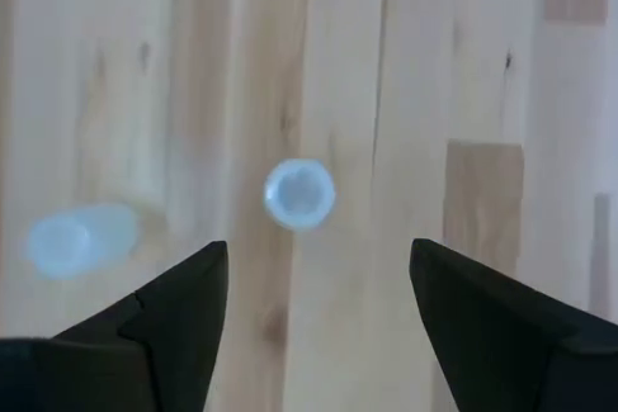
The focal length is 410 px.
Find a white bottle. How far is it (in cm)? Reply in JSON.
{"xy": [298, 188], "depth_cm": 18.4}
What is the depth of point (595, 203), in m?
0.243
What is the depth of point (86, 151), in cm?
24.3
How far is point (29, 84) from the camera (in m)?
0.244
